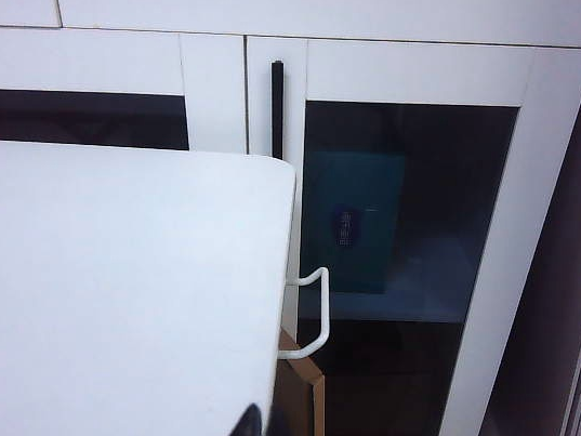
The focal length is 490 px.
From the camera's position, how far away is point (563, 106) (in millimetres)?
586

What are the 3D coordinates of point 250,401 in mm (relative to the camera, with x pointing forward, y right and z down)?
(249, -20, 92)

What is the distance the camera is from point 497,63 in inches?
22.14

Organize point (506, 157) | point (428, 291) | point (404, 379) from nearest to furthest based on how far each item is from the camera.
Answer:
point (506, 157)
point (428, 291)
point (404, 379)

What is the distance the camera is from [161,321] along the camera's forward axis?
0.302 m

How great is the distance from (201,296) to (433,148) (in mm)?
404

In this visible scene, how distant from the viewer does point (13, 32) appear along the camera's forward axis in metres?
0.553

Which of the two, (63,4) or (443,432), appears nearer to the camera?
(63,4)

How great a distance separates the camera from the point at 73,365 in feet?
0.886

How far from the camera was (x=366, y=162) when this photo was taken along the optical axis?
63.1cm

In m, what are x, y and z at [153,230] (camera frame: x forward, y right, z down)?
(0.398, -0.110, 0.010)

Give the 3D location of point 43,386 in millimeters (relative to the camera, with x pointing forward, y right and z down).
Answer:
(256, -125, 86)

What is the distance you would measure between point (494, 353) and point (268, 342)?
1.991 feet

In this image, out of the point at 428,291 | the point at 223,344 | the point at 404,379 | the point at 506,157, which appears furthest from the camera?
the point at 404,379

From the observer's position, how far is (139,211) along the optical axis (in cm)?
42.7

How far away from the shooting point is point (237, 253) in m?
0.370

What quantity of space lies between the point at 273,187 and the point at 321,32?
0.647ft

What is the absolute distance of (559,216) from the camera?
2.168 feet

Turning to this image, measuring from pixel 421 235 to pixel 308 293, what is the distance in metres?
0.189

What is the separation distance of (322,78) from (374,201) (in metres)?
0.182

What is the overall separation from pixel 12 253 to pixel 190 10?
0.318 meters

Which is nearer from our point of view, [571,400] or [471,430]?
[571,400]
